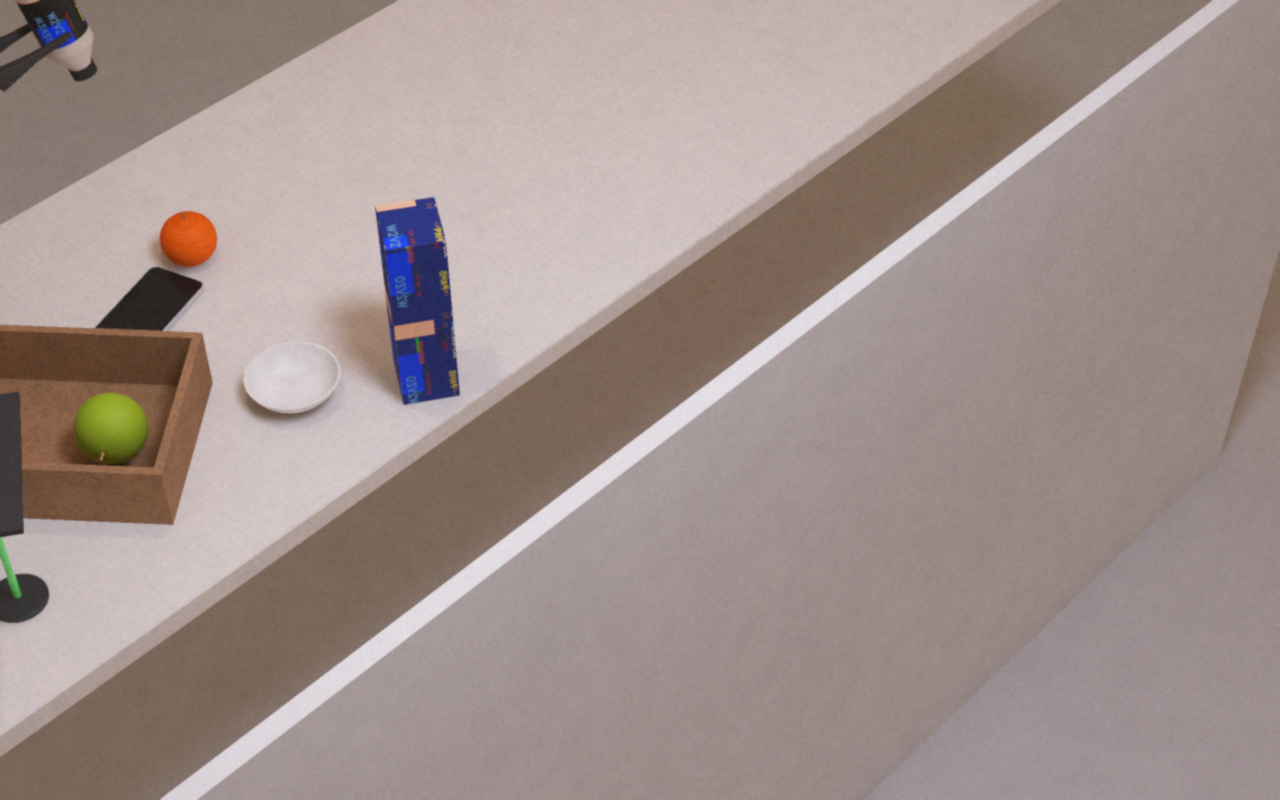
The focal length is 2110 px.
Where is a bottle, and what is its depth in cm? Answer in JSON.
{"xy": [55, 25], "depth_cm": 235.2}
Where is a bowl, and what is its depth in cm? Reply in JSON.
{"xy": [292, 376], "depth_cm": 225.0}
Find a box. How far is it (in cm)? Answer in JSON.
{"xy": [418, 299], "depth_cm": 212.4}
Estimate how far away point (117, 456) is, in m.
2.130
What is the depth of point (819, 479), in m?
2.129
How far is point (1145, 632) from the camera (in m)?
2.942
